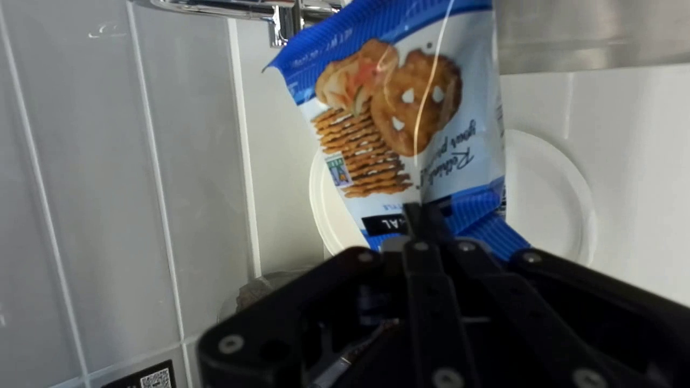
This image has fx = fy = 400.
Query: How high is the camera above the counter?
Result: Roughly 306 millimetres
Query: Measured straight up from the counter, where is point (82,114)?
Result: Roughly 259 millimetres
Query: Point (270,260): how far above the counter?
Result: Roughly 77 millimetres
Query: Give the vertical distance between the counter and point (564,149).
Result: Roughly 0 millimetres
